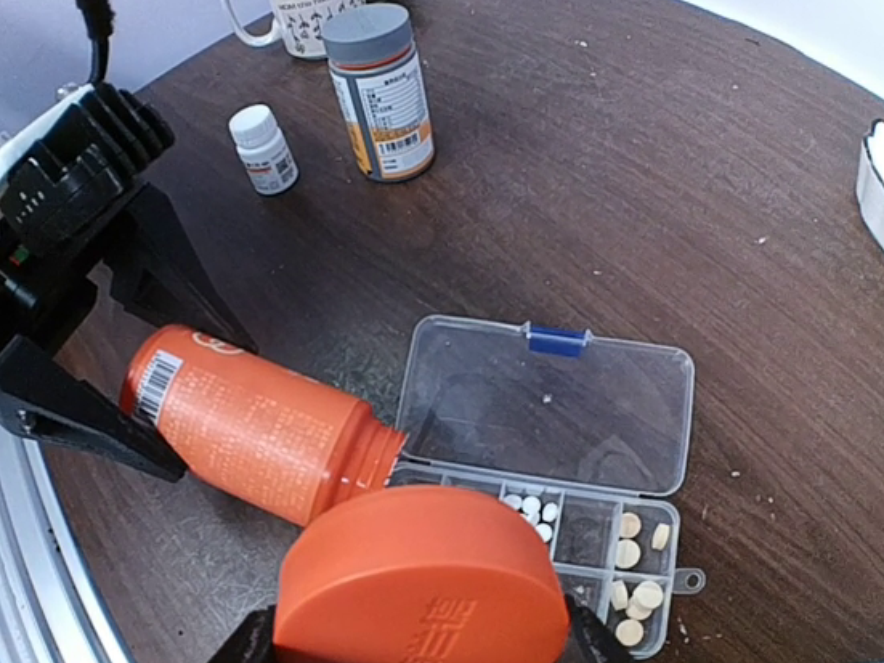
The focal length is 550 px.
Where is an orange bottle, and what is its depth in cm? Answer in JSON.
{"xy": [284, 442], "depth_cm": 17.3}
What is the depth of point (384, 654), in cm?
7.8
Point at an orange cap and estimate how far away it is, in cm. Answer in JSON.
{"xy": [421, 607], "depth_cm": 7.4}
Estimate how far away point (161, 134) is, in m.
0.11
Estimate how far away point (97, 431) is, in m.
0.16
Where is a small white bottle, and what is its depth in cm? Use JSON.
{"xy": [263, 150], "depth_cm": 33.2}
